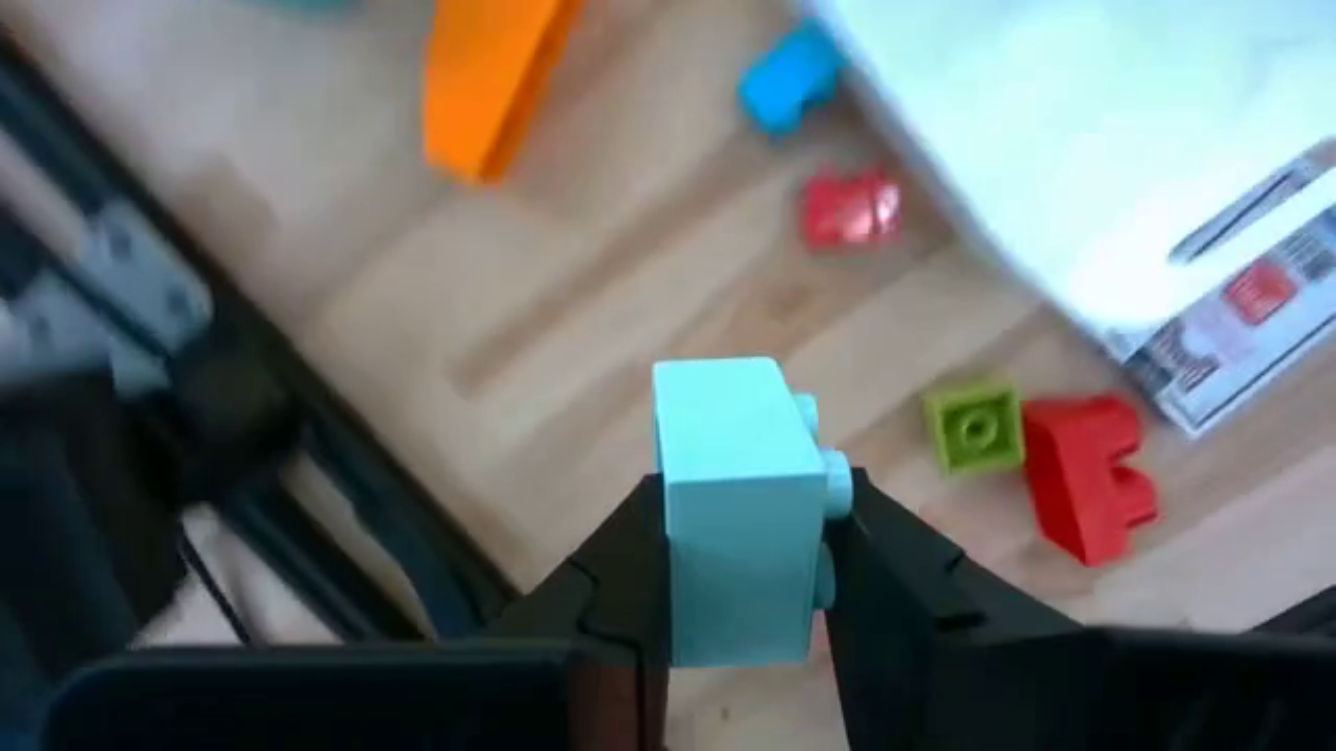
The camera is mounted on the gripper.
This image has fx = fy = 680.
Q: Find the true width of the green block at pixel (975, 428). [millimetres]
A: Probably around 35 mm.
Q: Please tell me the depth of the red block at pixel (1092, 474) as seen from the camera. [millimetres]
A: Approximately 261 mm.
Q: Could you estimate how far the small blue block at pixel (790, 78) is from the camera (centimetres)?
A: Its depth is about 23.1 cm.
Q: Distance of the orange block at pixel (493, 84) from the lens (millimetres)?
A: Close to 237 mm.
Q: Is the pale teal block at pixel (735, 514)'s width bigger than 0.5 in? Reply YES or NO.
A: YES
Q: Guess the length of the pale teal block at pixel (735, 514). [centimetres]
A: Estimated 4.6 cm.
